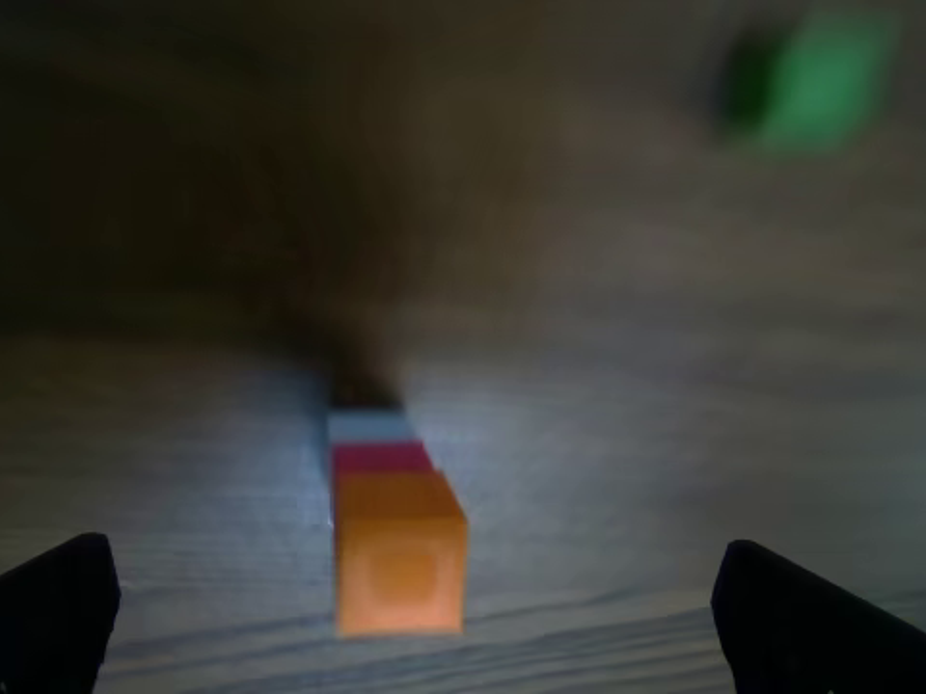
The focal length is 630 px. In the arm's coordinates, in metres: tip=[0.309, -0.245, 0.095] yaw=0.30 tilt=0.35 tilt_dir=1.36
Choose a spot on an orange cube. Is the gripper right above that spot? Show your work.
Orange cube: at (396, 556)
Going straight down, the gripper lands at: (361, 417)
Error right in the image ~ 0.002 m
Error up in the image ~ -0.013 m
Image right, in the arm's axes = (cos(yaw), sin(yaw)) = (cos(0.30), sin(0.30)) = (0.955, 0.296)
Image up, in the arm's axes = (-sin(yaw), cos(yaw)) = (-0.296, 0.955)
Move = error right * image right + error up * image up = 0.002 * (0.955, 0.296) + (-0.013) * (-0.296, 0.955) = (0.006, -0.012) m
New position = tip + move = (0.309, -0.245) + (0.006, -0.012) = (0.315, -0.257) m
Distance to move = sqrt(0.006**2 + (-0.012)**2) = 0.013 m
Lined up (within 0.02 m)? 0.013 < 0.02, so yes
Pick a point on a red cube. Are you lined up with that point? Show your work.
Red cube: at (381, 459)
Going straight down, the gripper lands at: (361, 417)
Error right in the image ~ 0.004 m
Error up in the image ~ -0.005 m
Image right, in the arm's axes = (cos(yaw), sin(yaw)) = (cos(0.30), sin(0.30)) = (0.955, 0.296)
Image up, in the arm's axes = (-sin(yaw), cos(yaw)) = (-0.296, 0.955)
Move = error right * image right + error up * image up = 0.004 * (0.955, 0.296) + (-0.005) * (-0.296, 0.955) = (0.005, -0.004) m
New position = tip + move = (0.309, -0.245) + (0.005, -0.004) = (0.314, -0.249) m
Distance to move = sqrt(0.005**2 + (-0.004)**2) = 0.006 m
Lined up (within 0.02 m)? 0.006 < 0.02, so yes
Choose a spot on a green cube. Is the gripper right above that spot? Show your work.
Green cube: at (807, 78)
Going straight down, the gripper lands at: (361, 417)
Error right in the image ~ 0.126 m
Error up in the image ~ 0.103 m
Image right, in the arm's axes = (cos(yaw), sin(yaw)) = (cos(0.30), sin(0.30)) = (0.955, 0.296)
Image up, in the arm's axes = (-sin(yaw), cos(yaw)) = (-0.296, 0.955)
Move = error right * image right + error up * image up = 0.126 * (0.955, 0.296) + 0.103 * (-0.296, 0.955) = (0.090, 0.136) m
New position = tip + move = (0.309, -0.245) + (0.090, 0.136) = (0.399, -0.109) m
Distance to move = sqrt(0.090**2 + 0.136**2) = 0.163 m
Lined up (within 0.02 m)? 0.163 >= 0.02, so no
